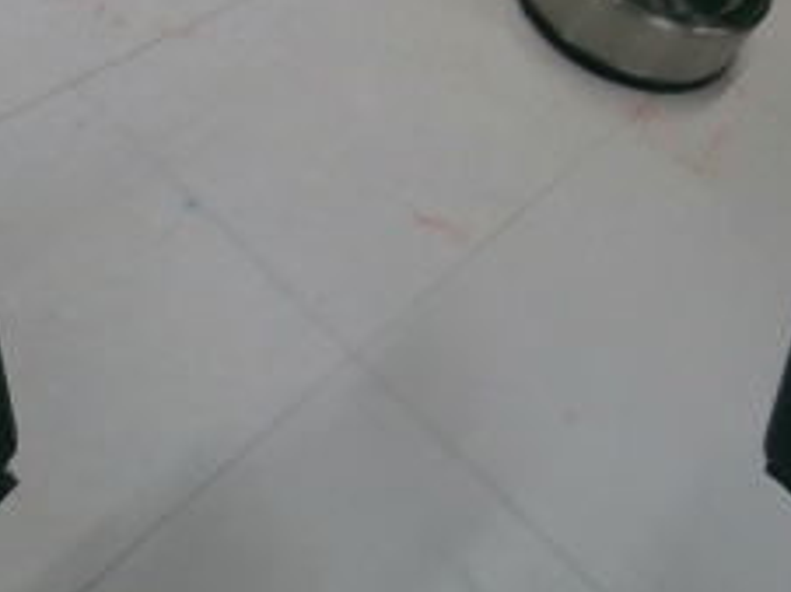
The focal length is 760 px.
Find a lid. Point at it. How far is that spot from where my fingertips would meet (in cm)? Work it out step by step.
Where the fingertips would meet: pixel (376, 342), depth: about 10.8 cm
Lid: pixel (649, 8), depth: about 20.3 cm
Forward = object depth - fingertip depth = 20.3 - 10.8 = 9.5 cm
Right of the fingertips: about 7.7 cm
Down from the fingertips: about -9.4 cm
Straight-line distance = sqrt(forward^2 + right^2 + down^2) = sqrt(9.5^2 + 7.7^2 + (-9.4)^2) = 15.4 cm
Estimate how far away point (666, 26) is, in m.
0.20
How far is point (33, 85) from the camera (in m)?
0.17
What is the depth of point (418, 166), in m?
0.19
